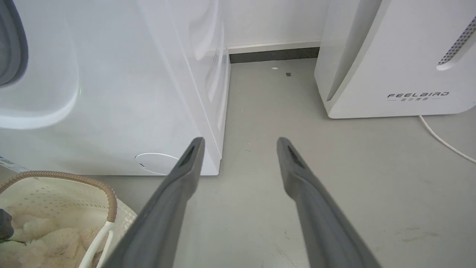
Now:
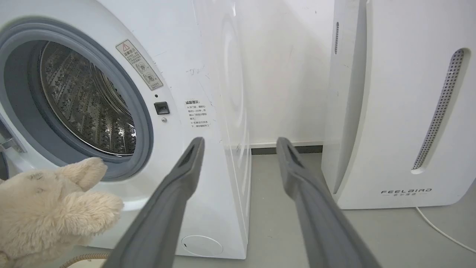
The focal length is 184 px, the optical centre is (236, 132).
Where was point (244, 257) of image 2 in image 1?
[216, 173]
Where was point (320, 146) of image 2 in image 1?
[316, 49]
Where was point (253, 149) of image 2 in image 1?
[232, 56]
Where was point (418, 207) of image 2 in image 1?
[421, 116]
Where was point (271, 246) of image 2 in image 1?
[248, 161]
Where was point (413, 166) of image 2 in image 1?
[440, 61]
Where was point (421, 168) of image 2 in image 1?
[450, 63]
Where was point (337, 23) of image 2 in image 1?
out of view
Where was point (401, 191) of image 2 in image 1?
[412, 95]
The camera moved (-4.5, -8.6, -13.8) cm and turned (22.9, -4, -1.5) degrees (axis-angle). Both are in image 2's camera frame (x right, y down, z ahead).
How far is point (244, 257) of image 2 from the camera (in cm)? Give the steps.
Same point in image 1: (216, 173)
Lens distortion: small
Without the rotation = (216, 173) rotated by (-22.9, 4, 1.5) degrees = (224, 262)
Disparity in x = 224 - 244 = -20 px
Pixels from centre = 224 - 236 = -12 px
Depth = (focal length * move right - pixels from centre * move ahead) / disparity = (184 * (-4.5) - (-12) * (-13.8)) / (-20) = (-828 - 165.6) / (-20) = -993.6 / (-20) = 49.7 cm
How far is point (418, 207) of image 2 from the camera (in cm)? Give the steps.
Same point in image 1: (421, 116)
Lens distortion: too large to triangulate
Depth by eye ≈ 56.9 cm
